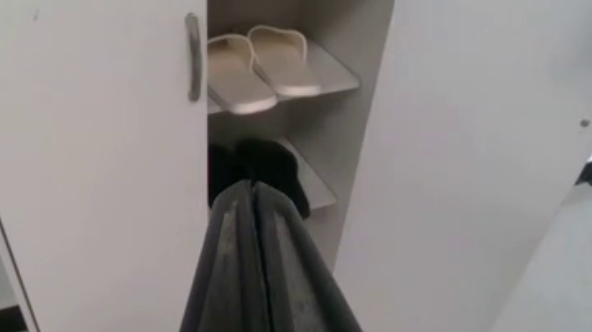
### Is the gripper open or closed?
The gripper is closed.

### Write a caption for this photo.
A robot gripper faces an open white cabinet with footwear on its shelves.

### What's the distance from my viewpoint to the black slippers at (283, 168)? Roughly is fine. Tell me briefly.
Looks like 853 millimetres.

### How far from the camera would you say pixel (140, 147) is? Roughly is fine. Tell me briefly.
Around 551 millimetres.

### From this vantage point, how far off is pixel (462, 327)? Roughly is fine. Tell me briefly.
786 millimetres from the camera.

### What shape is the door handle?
It is a long, narrow, slightly curved bar.

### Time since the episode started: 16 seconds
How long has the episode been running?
16 seconds

